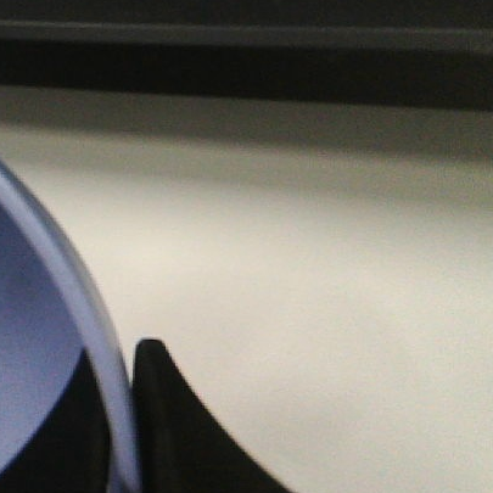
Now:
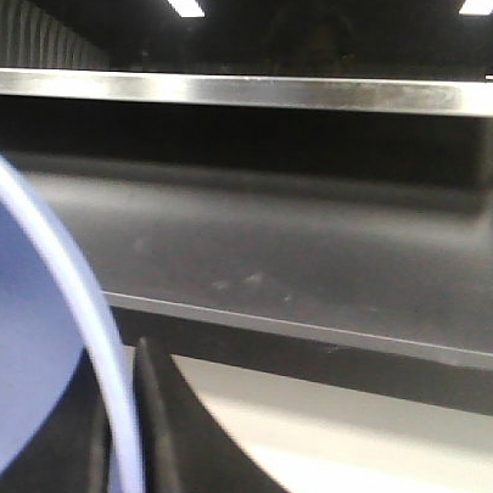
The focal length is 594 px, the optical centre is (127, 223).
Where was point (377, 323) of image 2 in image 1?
[393, 12]
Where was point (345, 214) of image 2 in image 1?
out of view
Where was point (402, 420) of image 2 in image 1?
[413, 132]
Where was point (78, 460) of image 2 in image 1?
on the gripper
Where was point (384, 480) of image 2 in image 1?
[389, 198]
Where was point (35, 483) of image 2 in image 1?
on the gripper
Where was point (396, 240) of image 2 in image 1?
out of view
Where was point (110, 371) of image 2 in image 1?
on the gripper
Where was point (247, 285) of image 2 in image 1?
out of view
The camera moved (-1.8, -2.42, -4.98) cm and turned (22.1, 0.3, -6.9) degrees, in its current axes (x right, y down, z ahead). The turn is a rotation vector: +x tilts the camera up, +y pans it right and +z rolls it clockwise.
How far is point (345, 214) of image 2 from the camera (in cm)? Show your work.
Match in image 1: out of view, so can't triangulate
Depth by eye ≈ 33.4 cm
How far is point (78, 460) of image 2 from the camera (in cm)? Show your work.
Match in image 1: it moves with the camera, so can't triangulate
Depth by eye ≈ 7.4 cm
